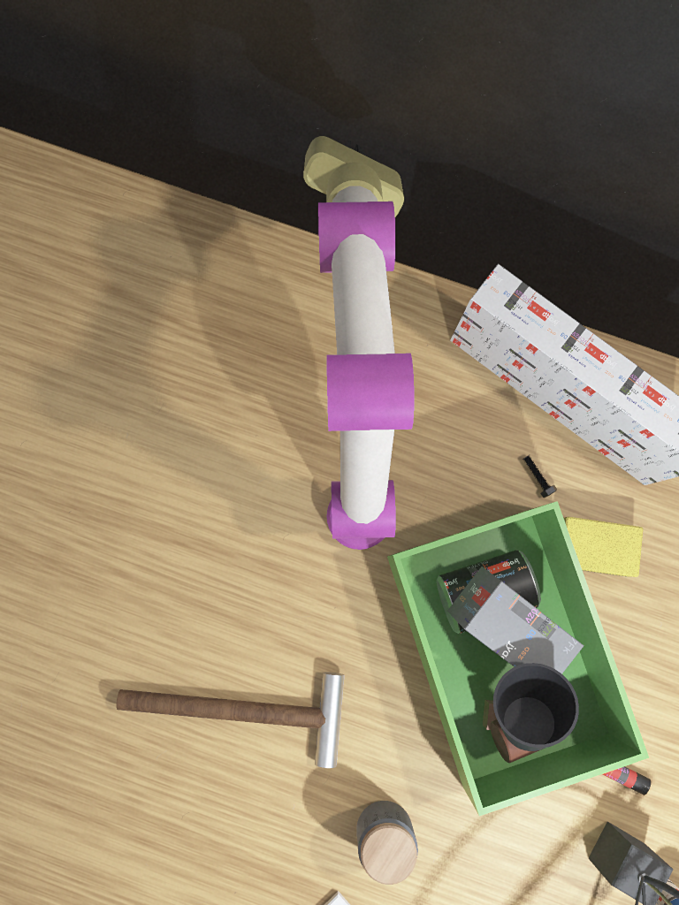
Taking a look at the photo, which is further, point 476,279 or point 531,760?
point 476,279

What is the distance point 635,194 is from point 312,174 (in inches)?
14.82

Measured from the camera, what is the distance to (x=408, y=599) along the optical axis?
0.979 meters

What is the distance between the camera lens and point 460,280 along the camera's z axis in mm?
1427

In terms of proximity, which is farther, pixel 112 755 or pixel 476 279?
pixel 476 279

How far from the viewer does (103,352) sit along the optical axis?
1139 millimetres

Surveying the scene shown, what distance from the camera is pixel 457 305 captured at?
3.766 ft

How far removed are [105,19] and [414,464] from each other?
0.652m

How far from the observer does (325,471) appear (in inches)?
44.04

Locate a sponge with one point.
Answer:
[606, 546]

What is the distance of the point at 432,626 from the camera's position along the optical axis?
1090mm

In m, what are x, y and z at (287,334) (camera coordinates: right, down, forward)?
(-0.069, -0.156, 1.142)

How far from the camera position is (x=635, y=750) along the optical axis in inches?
38.37

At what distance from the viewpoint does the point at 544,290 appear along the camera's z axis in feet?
4.410

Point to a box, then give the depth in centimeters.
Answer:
(512, 624), 95.8 centimeters

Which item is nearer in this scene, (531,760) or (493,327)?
(493,327)

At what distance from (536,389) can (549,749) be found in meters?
0.448

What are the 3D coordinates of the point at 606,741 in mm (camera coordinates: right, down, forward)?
(323, 350, 1046)

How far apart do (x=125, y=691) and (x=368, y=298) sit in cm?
61.4
